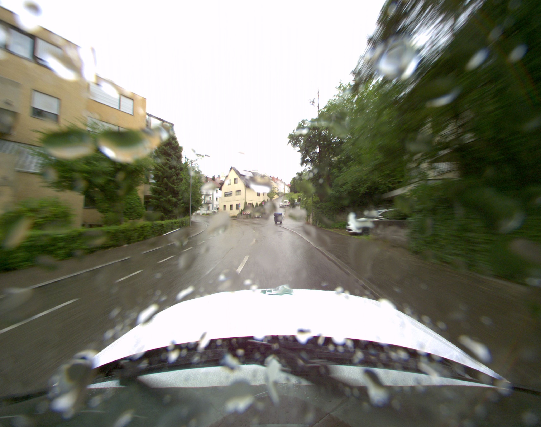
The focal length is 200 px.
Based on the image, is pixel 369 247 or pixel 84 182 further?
pixel 84 182

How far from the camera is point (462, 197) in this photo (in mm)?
4887

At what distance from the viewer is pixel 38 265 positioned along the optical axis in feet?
20.2

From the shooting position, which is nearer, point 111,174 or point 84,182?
point 84,182

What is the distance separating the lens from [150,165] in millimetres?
10070

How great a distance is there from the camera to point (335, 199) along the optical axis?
19.3 meters

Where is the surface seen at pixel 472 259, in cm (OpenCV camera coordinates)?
(450, 106, 461)

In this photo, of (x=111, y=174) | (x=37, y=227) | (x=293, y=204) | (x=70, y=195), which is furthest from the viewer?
(x=293, y=204)

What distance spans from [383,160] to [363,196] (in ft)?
46.8

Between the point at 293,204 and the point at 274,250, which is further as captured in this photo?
the point at 293,204

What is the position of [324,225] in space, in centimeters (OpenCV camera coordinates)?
(449, 117, 1820)

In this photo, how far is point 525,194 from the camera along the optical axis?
401 centimetres

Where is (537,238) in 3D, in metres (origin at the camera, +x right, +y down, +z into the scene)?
(4.48, 0.44, 3.45)

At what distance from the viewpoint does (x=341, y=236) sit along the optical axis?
11745 mm

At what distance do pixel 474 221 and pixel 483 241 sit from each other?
45 centimetres

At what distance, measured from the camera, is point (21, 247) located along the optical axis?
5629 mm

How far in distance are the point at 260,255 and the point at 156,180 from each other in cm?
1587

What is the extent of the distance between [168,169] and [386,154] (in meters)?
17.6

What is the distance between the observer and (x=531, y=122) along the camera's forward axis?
2.74m

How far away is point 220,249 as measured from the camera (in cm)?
880

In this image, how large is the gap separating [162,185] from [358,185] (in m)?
16.0

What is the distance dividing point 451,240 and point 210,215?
53557 mm

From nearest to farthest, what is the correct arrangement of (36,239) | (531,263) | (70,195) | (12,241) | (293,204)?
1. (531,263)
2. (12,241)
3. (36,239)
4. (70,195)
5. (293,204)
